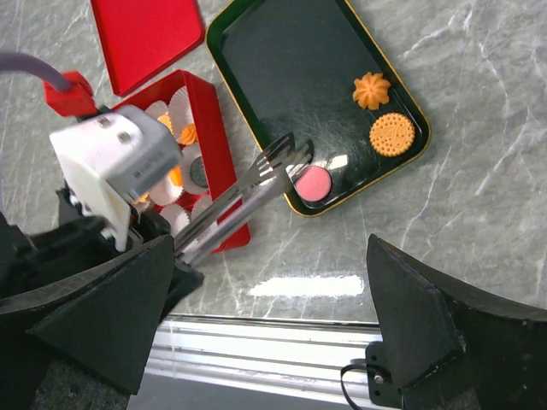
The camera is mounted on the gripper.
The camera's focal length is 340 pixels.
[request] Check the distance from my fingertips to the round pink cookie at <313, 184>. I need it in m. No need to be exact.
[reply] The fingertips are 0.27 meters from the round pink cookie at <313, 184>.
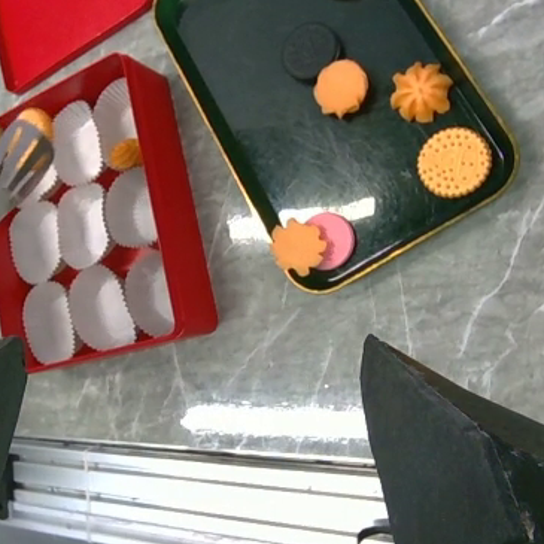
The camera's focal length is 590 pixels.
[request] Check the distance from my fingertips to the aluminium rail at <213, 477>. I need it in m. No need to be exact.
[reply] The fingertips are 0.39 meters from the aluminium rail at <213, 477>.
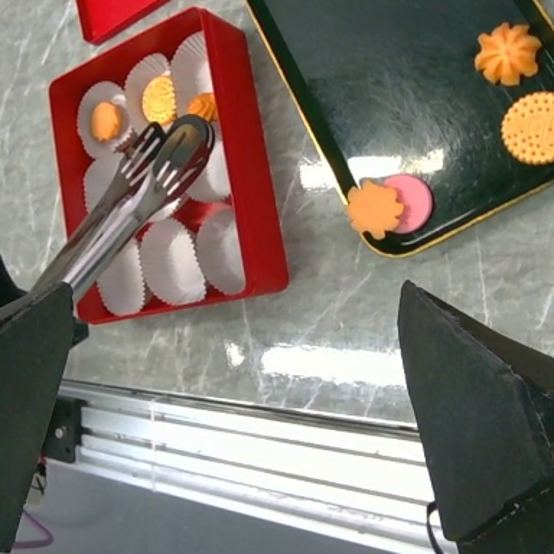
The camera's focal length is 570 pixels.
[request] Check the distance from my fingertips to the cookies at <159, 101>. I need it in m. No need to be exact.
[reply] The fingertips are 0.43 meters from the cookies at <159, 101>.
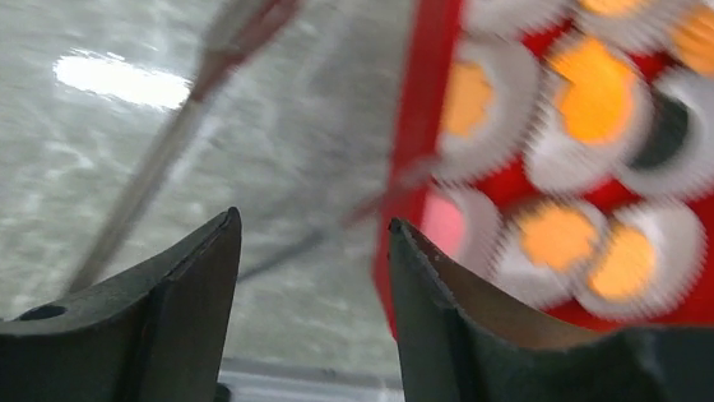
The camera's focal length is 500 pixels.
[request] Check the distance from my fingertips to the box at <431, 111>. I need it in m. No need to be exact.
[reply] The fingertips are 0.10 meters from the box at <431, 111>.
